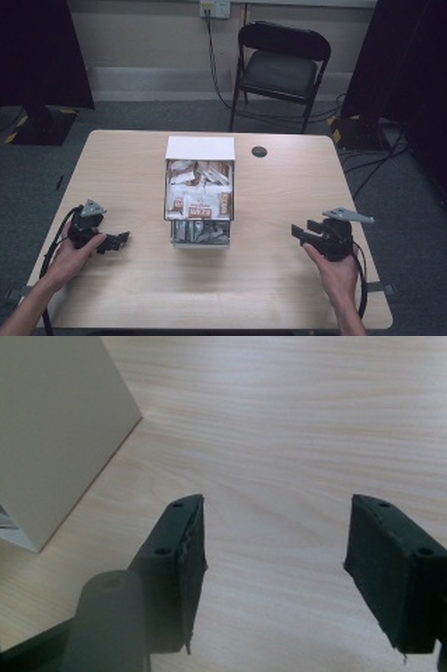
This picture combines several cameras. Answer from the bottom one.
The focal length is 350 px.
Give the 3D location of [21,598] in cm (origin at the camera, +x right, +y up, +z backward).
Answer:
(-11.6, -5.5, -21.0)

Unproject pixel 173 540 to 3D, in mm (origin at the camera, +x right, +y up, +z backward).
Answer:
(-11, -8, -80)

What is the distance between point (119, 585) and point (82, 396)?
0.625 feet

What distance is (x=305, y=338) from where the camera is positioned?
0.951ft

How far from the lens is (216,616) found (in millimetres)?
176

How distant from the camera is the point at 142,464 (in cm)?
25.0

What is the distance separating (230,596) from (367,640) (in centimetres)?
6.8

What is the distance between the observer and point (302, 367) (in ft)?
0.88

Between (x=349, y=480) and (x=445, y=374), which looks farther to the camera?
(x=445, y=374)

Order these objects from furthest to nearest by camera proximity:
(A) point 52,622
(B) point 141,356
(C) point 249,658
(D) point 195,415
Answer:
(B) point 141,356 > (D) point 195,415 > (A) point 52,622 > (C) point 249,658

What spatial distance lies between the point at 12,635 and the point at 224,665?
12.1 centimetres

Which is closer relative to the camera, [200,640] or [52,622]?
[200,640]

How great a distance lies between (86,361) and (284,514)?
0.16m

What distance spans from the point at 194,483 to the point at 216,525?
0.122 ft

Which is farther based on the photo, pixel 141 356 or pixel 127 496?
pixel 141 356

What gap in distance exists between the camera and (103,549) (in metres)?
0.22

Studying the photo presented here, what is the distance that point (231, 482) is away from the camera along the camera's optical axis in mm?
221

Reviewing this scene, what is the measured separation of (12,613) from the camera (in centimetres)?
20.6

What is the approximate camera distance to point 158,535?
0.08m

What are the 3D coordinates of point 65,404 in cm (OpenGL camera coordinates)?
(-9.5, 6.0, -21.6)

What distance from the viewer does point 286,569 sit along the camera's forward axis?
18.0 cm

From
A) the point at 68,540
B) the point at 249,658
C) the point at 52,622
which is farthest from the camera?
the point at 68,540

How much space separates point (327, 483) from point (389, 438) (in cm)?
5.1
